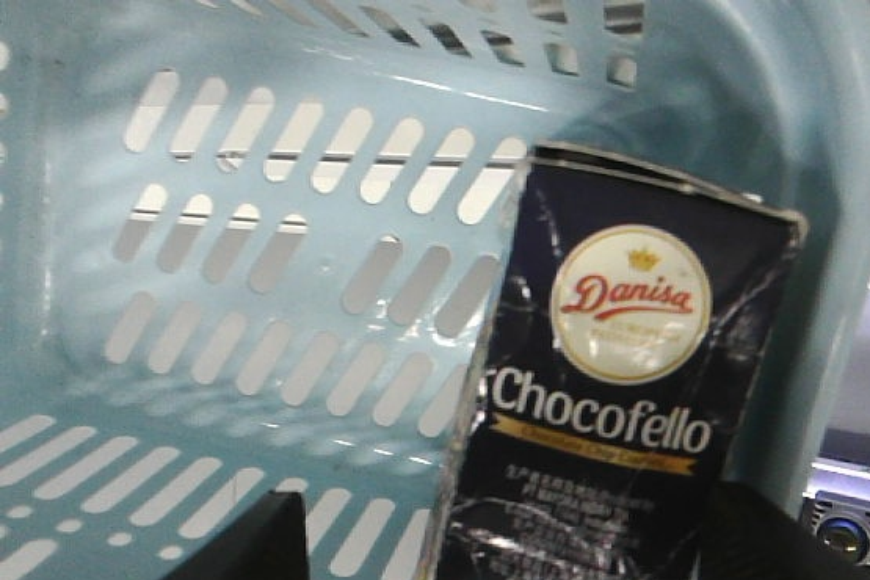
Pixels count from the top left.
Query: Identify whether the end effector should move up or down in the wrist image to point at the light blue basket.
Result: up
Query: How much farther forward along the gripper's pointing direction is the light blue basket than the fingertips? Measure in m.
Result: 0.181 metres
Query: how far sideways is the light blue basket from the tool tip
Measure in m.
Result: 0.088 metres to the left
